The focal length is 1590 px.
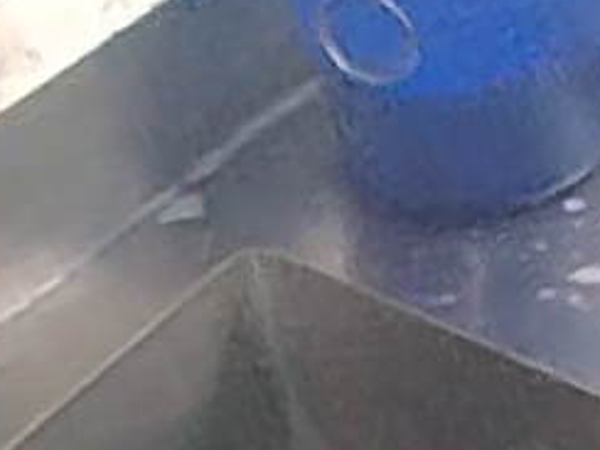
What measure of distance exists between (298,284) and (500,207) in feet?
0.38

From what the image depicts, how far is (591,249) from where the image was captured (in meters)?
0.81

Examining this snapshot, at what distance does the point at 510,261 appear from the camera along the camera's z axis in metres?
0.82

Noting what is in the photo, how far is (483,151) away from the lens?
0.81 m

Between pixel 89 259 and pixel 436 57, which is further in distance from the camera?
pixel 89 259

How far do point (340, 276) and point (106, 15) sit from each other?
18.0cm

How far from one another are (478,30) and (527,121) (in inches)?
2.69

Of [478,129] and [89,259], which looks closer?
[478,129]

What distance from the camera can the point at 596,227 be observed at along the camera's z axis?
2.685 feet

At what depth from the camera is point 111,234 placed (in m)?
0.89

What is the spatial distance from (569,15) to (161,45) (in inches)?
8.56

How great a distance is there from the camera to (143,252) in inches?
35.61

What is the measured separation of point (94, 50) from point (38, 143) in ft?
0.18

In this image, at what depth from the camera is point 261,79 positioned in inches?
35.39

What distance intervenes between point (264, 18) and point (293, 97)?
0.193 ft

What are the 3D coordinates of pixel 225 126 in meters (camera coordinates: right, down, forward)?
(-0.041, -0.055, 0.903)

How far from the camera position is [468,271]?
817 mm

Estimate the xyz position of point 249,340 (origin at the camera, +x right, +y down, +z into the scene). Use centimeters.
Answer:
(-2.6, 6.2, 86.7)

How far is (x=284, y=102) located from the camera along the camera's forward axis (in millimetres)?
916

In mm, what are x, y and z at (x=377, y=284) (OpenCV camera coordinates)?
(40, 30, 825)
